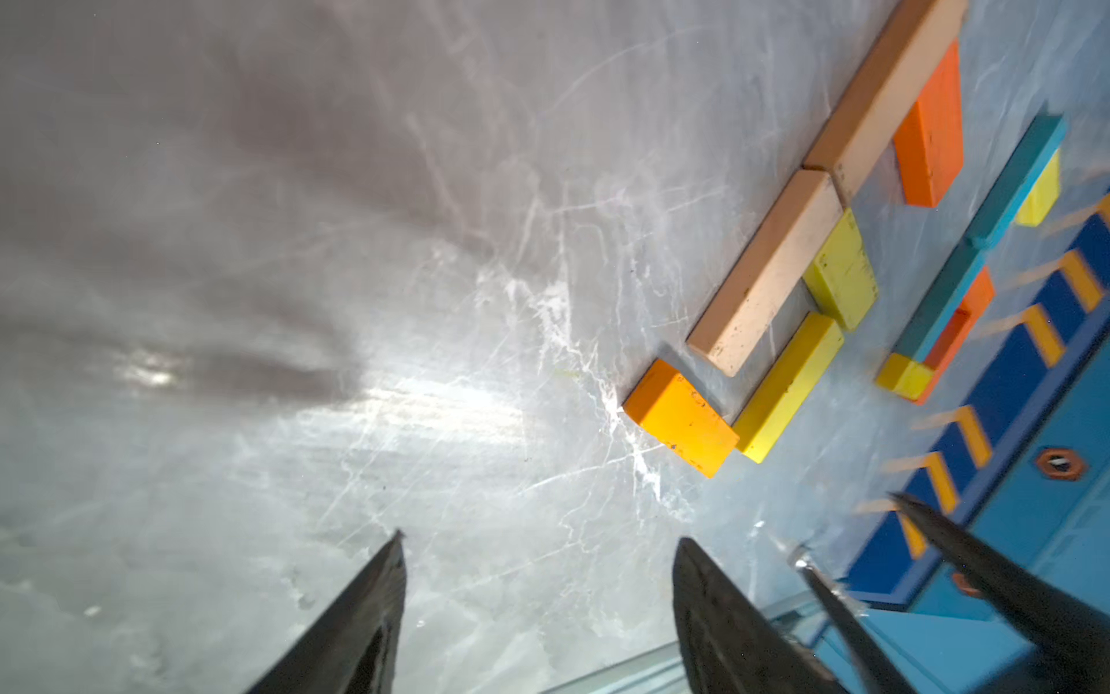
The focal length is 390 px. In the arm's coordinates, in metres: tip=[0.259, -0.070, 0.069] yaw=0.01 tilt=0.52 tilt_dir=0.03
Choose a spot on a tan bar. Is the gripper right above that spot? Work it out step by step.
Tan bar: at (807, 210)
Spot straight below the gripper: (465, 427)
Gap right in the picture ~ 0.154 m
Gap up in the picture ~ 0.060 m
Picture right, in the arm's axes = (cos(yaw), sin(yaw)) = (cos(0.01), sin(0.01)) = (1.000, 0.010)
Picture up, in the arm's axes = (-sin(yaw), cos(yaw)) = (-0.010, 1.000)
Move = gap right * picture right + gap up * picture up = 0.154 * (1.000, 0.010) + 0.060 * (-0.010, 1.000) = (0.153, 0.062) m
New position = tip + move = (0.259, -0.070) + (0.153, 0.062) = (0.412, -0.008) m
Distance to move = sqrt(0.153**2 + 0.062**2) = 0.165 m
Lined up (within 0.02 m)? 0.165 >= 0.02, so no
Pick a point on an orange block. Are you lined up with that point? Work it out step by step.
Orange block: at (931, 133)
Spot straight below the gripper: (465, 427)
Gap right in the picture ~ 0.246 m
Gap up in the picture ~ 0.088 m
Picture right, in the arm's axes = (cos(yaw), sin(yaw)) = (cos(0.01), sin(0.01)) = (1.000, 0.010)
Picture up, in the arm's axes = (-sin(yaw), cos(yaw)) = (-0.010, 1.000)
Move = gap right * picture right + gap up * picture up = 0.246 * (1.000, 0.010) + 0.088 * (-0.010, 1.000) = (0.245, 0.090) m
New position = tip + move = (0.259, -0.070) + (0.245, 0.090) = (0.504, 0.020) m
Distance to move = sqrt(0.245**2 + 0.090**2) = 0.261 m
Lined up (within 0.02 m)? 0.261 >= 0.02, so no
